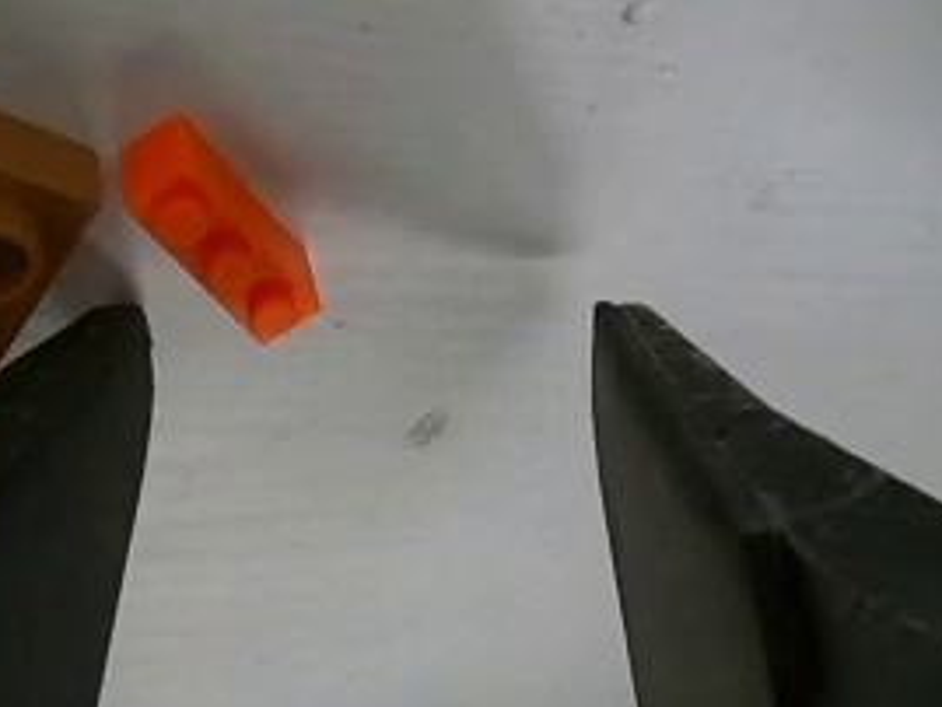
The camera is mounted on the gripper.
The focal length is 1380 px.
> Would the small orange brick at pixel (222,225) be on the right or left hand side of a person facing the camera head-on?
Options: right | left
right
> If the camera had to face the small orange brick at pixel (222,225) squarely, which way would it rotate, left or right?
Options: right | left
left
